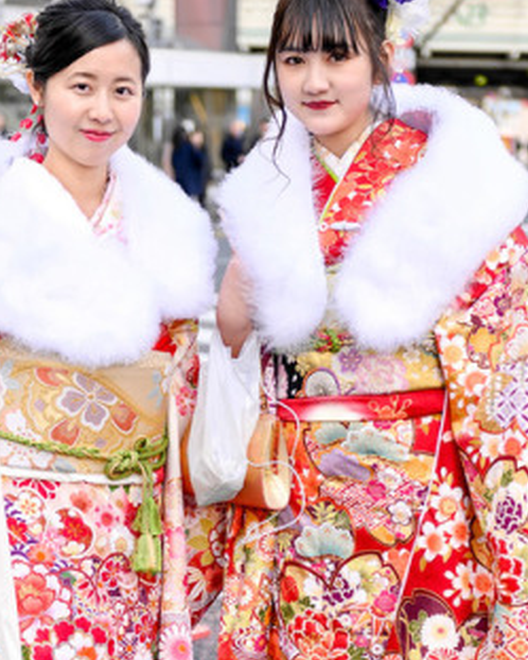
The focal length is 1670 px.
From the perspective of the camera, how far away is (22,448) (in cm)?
257

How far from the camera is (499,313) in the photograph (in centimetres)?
264

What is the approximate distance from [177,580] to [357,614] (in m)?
0.30

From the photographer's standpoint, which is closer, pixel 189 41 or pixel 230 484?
pixel 230 484

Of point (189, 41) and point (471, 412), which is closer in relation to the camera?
point (471, 412)

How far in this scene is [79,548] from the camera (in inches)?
101

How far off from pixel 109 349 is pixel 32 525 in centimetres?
30

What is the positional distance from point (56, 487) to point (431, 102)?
34.7 inches

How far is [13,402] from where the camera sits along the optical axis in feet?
8.44

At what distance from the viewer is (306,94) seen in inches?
104

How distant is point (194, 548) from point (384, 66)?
0.84 m

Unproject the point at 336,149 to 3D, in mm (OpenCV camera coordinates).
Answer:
(115, -287, 2696)

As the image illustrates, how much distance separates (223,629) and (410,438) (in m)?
0.44

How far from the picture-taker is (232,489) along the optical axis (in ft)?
8.52

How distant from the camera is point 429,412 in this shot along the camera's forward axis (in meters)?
2.61

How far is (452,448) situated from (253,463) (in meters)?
0.31

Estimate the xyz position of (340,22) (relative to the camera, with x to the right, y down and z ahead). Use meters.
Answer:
(0.12, -0.47, 2.62)

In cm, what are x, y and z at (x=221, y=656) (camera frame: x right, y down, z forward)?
(-7, 54, 271)

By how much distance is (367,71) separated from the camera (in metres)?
2.65

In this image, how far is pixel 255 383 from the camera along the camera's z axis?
2.65 meters

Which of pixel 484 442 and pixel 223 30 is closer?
pixel 484 442
